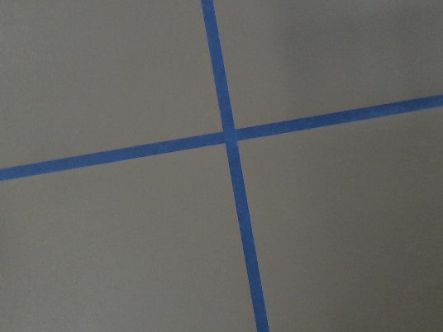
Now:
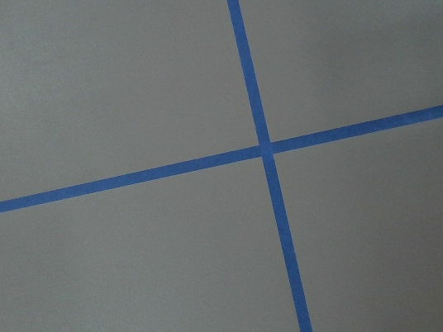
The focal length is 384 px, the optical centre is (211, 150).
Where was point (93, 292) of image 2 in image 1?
[37, 282]
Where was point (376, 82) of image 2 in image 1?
[345, 72]
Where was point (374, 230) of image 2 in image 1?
[334, 223]
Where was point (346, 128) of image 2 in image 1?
[313, 118]
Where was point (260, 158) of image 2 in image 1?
[224, 145]
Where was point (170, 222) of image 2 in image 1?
[125, 209]
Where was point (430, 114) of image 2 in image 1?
[395, 108]
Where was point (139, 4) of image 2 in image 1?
out of view
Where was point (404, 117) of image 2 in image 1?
[370, 110]
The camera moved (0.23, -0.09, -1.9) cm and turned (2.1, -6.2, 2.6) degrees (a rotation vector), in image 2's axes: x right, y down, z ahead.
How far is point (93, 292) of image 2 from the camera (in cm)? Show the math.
In image 1: (37, 282)
Lens distortion: small
With the camera's turn undone = (37, 282) rotated by (-2.1, 6.2, -2.6) degrees = (89, 299)
Disparity in y = 299 - 292 = 7 px, too small to triangulate
Estimated depth ≈ 35.1 cm
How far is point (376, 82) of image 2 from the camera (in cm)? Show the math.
In image 1: (345, 72)
Lens distortion: small
With the camera's turn undone = (345, 72) rotated by (-2.1, 6.2, -2.6) degrees = (389, 76)
Disparity in x = 389 - 376 = 13 px
Pixels from centre = 389 - 211 = 178 px
Depth = (focal length * move right - pixels from centre * move ahead) / disparity = (384 * 0.23 - 178 * (-1.9)) / 13 = (88.32 - (-338.2)) / 13 = 426.52 / 13 = 32.8 cm
